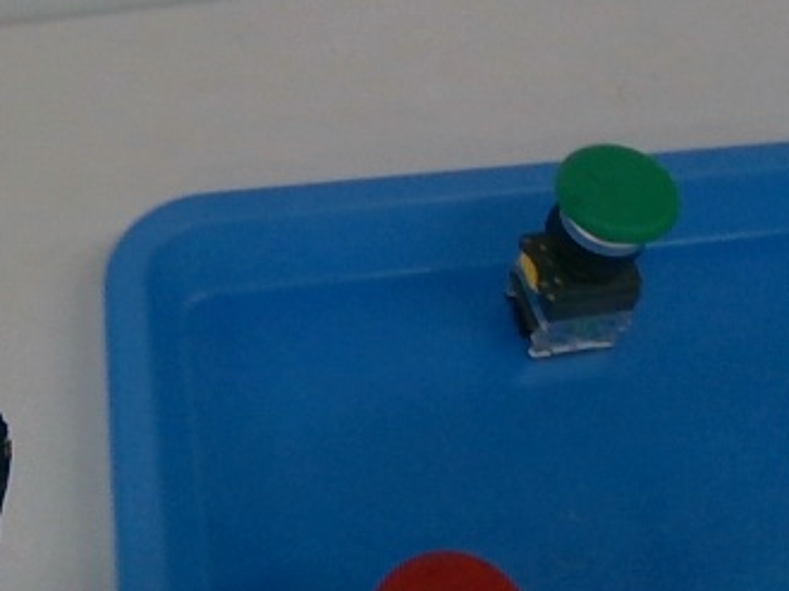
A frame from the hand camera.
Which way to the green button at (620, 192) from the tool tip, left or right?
For the green button at (620, 192), it's right.
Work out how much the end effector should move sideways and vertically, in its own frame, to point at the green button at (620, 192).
Go 0.079 metres right and 0.072 metres down.
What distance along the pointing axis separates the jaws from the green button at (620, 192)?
Roughly 0.180 metres ahead of the tips.
